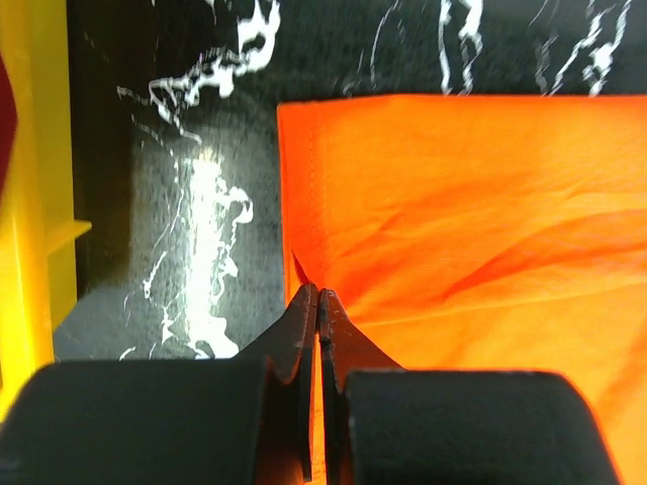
From where the camera is, is the point at (x=435, y=328) the more distant one compared to the point at (x=142, y=173)? Format: JSON
Answer:
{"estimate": true}
For the point at (x=361, y=292) and the point at (x=65, y=47), whose distance to the camera is larger? Format: JSON
Answer:
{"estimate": "point at (x=361, y=292)"}
What distance separates the point at (x=392, y=125) from the camera in metres? Roughly is fine. Format: JSON
Answer:
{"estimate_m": 0.18}
How long would a straight line from the point at (x=435, y=328) to the point at (x=471, y=170) be in metres? Roughly is fine. Format: JSON
Answer:
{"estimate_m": 0.09}
At what distance from the camera does the point at (x=460, y=215) appear in metres? Roughly is fine. Format: JSON
Answer:
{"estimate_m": 0.19}
How long would a straight line from the point at (x=392, y=125) to the point at (x=65, y=47) be in metres? Roughly is fine. Format: JSON
Answer:
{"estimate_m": 0.14}
